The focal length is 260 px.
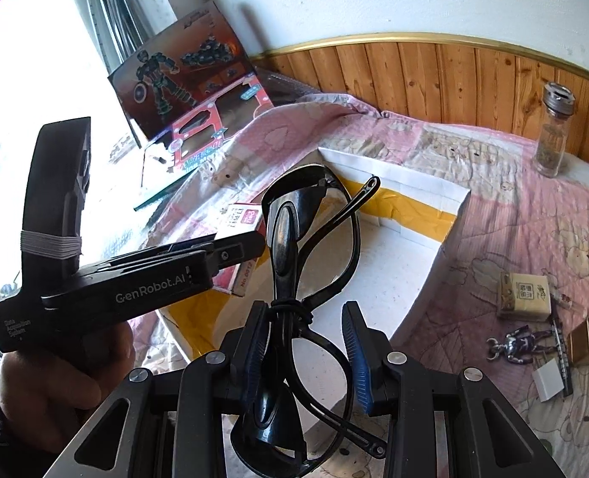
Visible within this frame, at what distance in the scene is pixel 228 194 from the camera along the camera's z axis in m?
0.595

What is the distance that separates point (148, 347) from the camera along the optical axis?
1.224 feet

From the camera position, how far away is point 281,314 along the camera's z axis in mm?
112

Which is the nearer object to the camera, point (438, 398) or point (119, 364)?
point (438, 398)

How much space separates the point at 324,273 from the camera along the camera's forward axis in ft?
1.203

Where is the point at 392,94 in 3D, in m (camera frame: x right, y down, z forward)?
(0.251, -0.378, 0.569)

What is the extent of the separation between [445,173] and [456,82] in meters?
0.242

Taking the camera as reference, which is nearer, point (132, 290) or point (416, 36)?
point (132, 290)

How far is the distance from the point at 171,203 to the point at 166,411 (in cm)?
60.9

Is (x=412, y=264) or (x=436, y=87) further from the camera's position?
(x=436, y=87)

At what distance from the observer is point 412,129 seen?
54.5 centimetres

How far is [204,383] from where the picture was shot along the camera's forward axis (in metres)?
0.065

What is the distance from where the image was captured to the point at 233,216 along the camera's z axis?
0.660 feet

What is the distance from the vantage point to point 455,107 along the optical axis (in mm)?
470

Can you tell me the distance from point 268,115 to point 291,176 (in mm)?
516

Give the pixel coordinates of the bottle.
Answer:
(553, 138)

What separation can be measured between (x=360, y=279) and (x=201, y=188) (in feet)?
1.472

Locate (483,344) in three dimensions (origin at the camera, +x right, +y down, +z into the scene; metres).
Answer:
(0.218, 0.123, 0.224)
